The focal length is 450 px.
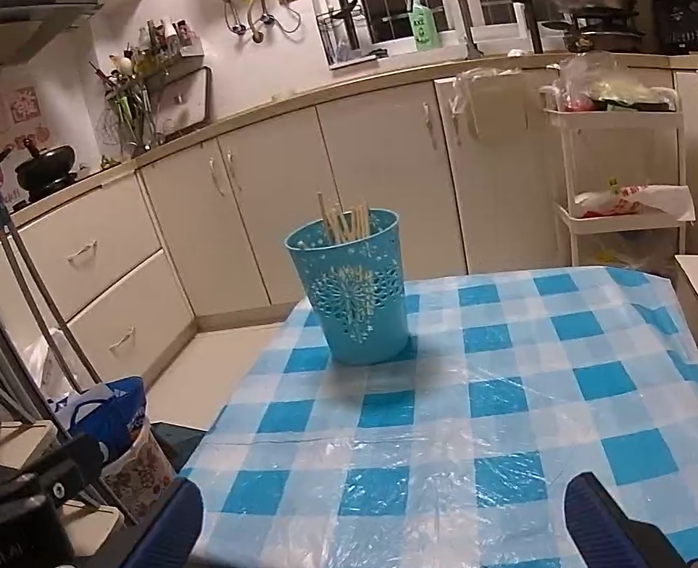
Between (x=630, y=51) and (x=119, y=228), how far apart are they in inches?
70.67

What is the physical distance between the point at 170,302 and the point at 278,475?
1457 mm

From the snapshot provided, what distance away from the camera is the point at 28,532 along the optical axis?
87 mm

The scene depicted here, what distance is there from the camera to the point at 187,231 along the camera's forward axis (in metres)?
1.651

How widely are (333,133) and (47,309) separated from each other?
3.375ft

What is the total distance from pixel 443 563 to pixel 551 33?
186.5cm

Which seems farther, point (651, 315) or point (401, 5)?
point (401, 5)

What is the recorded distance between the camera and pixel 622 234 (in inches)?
44.20

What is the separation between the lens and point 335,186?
1.448 m

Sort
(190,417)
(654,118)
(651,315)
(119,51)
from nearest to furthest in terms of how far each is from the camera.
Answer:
(651,315) → (654,118) → (190,417) → (119,51)

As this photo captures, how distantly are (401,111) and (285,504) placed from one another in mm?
1201

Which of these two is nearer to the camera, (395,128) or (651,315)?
(651,315)

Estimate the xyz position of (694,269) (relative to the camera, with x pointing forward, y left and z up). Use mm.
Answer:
(843, -824, 73)

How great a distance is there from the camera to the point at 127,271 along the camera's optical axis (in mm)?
1491

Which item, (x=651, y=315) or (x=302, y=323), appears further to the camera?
(x=302, y=323)

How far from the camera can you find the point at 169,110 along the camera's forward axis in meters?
1.883

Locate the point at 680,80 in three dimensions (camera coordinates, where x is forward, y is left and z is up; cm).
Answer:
(93.7, -93.2, 65.4)

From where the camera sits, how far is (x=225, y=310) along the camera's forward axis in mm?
1782

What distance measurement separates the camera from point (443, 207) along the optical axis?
1385 millimetres

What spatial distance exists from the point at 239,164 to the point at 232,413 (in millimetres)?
1167

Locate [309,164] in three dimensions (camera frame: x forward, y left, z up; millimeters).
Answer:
(1434, 134, 397)

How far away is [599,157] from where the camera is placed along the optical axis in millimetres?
1163

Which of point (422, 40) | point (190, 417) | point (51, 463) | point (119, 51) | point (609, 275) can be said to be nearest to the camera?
point (51, 463)
